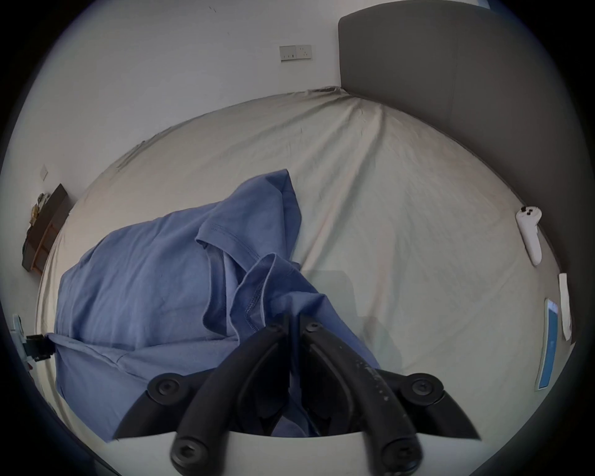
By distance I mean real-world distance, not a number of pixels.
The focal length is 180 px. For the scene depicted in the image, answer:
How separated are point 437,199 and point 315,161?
0.615 feet

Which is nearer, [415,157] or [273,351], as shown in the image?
[273,351]

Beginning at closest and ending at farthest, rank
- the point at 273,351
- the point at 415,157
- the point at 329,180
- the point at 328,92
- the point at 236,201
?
the point at 273,351 → the point at 236,201 → the point at 329,180 → the point at 415,157 → the point at 328,92

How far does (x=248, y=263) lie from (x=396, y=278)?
12.7 cm

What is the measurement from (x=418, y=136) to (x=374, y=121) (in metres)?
0.122

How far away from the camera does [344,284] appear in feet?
0.451

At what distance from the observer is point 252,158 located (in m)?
0.278

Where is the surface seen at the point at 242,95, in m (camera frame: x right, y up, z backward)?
(-0.300, 0.775, -0.720)

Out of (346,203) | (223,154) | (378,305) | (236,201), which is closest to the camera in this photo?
(378,305)

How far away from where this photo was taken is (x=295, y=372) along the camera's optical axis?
3.29 inches

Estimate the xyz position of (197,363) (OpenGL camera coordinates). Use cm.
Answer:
(-7.8, -9.8, -10.0)

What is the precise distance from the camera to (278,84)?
0.718 m

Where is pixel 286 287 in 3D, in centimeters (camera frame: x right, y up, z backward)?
(-0.8, -3.6, -12.3)

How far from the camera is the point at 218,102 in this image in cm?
70.8

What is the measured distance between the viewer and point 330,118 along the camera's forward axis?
381mm

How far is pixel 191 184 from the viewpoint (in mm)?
257

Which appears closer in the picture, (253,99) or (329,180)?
(329,180)

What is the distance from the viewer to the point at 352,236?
0.164m

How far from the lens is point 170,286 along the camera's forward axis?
0.146 metres

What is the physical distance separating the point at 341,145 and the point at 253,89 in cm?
83.2

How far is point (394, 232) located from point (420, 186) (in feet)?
0.358

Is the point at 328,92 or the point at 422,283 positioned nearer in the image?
the point at 422,283

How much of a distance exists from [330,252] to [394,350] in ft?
0.325
